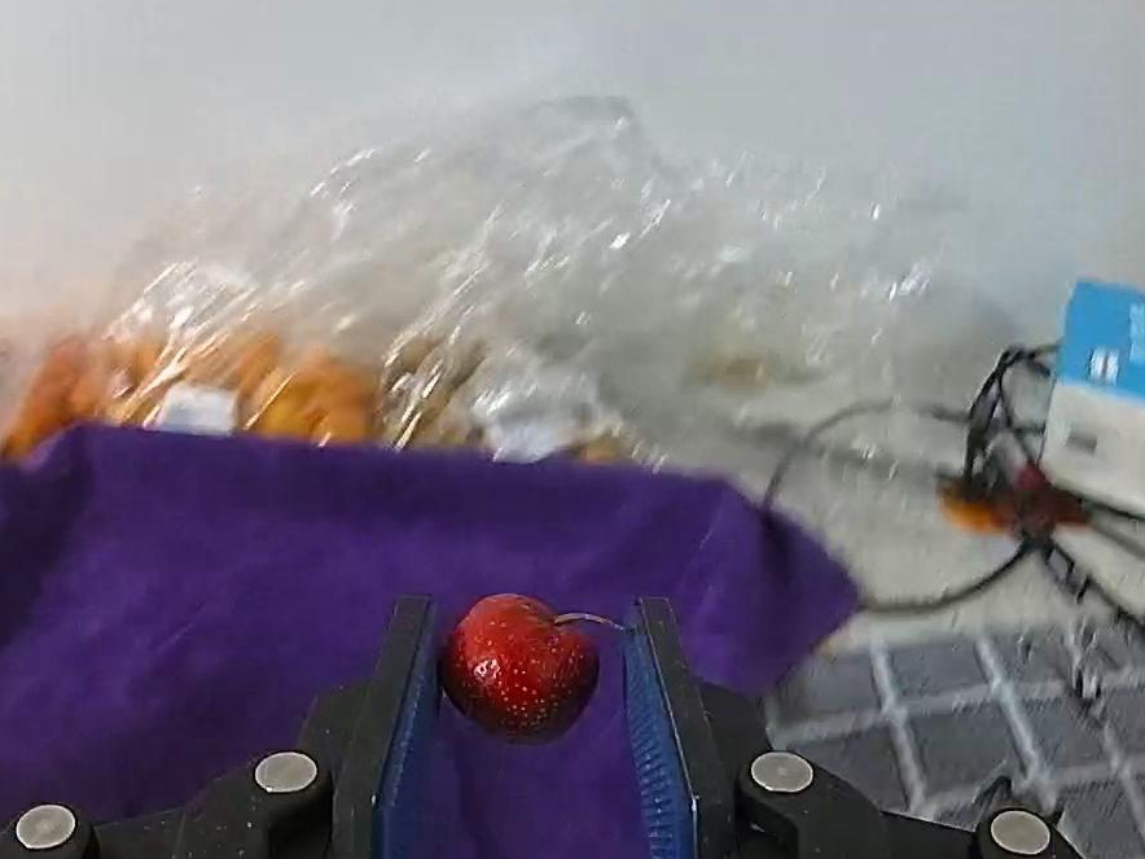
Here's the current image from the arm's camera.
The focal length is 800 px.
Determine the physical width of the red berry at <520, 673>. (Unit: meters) Roughly 0.022 m.
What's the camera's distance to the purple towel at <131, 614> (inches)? Its depth is about 11.9 in.
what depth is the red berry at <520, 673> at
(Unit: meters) Looks like 0.109 m.
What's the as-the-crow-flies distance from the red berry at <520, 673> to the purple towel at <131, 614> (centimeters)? Just about 26.2 cm.
